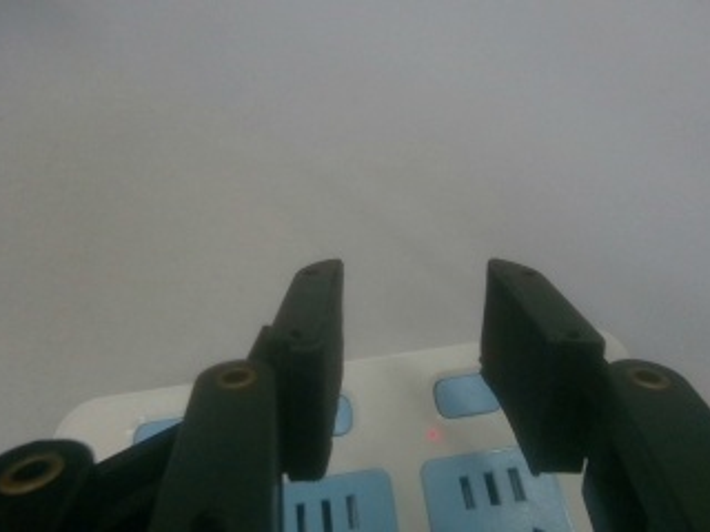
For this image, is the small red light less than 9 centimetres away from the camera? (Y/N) N.
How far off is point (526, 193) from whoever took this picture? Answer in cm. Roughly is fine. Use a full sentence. The camera depth at point (526, 193) is 21 centimetres.
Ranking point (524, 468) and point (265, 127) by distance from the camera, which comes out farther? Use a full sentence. Out of point (524, 468) and point (265, 127), the one further from the camera is point (265, 127).
